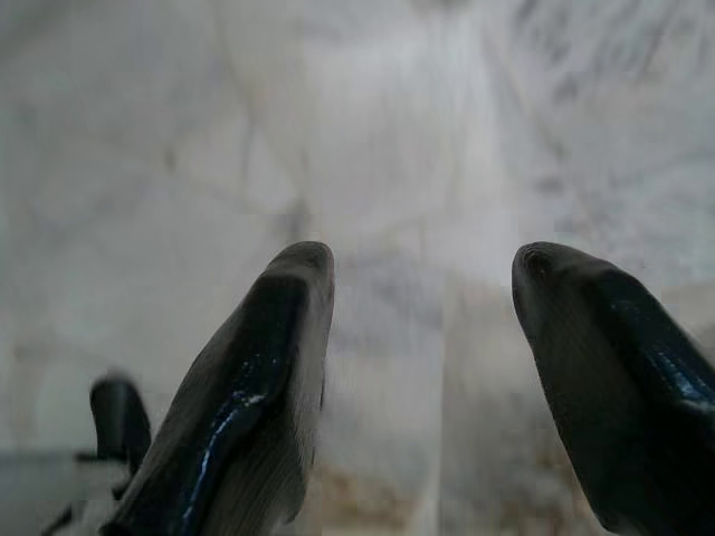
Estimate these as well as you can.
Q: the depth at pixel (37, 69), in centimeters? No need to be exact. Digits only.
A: 90
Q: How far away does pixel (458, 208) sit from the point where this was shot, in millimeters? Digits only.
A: 693
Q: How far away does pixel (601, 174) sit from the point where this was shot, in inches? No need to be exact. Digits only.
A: 27
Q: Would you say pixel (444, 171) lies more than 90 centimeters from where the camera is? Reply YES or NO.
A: NO
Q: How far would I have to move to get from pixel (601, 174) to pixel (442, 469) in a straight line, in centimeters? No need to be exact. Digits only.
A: 50
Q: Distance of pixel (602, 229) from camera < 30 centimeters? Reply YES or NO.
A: NO
